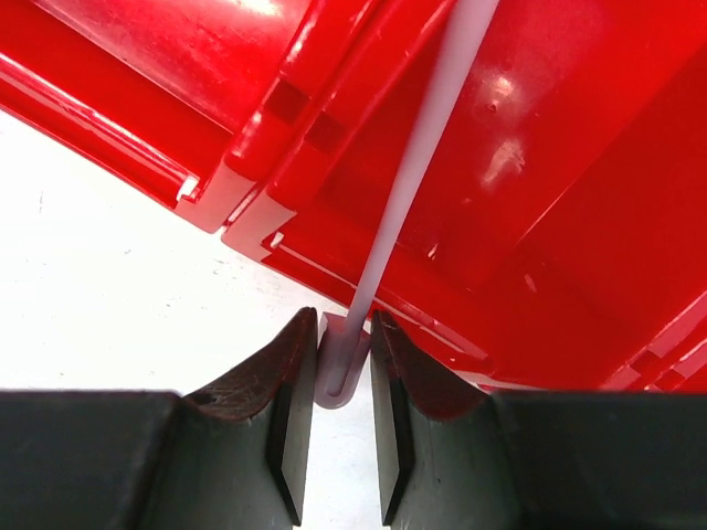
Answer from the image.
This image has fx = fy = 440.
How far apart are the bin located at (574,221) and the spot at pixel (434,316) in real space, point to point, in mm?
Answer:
approximately 67 millimeters
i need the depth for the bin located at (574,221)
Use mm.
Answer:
approximately 167 millimeters
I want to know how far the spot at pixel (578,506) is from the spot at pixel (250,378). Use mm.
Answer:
approximately 66 millimeters
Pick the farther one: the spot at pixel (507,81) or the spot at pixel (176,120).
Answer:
the spot at pixel (507,81)
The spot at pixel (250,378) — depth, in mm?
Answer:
approximately 84 millimeters
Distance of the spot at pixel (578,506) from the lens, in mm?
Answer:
approximately 29 millimeters
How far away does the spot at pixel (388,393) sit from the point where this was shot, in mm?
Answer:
approximately 82 millimeters
